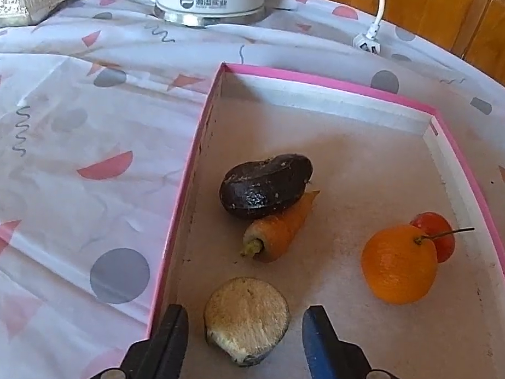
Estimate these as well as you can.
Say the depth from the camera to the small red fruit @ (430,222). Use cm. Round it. 17 cm
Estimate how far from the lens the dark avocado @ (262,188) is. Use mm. 158 mm
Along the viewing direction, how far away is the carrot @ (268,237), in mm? 155 mm
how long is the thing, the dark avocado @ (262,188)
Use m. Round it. 0.05 m
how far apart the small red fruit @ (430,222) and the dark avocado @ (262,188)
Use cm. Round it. 10 cm
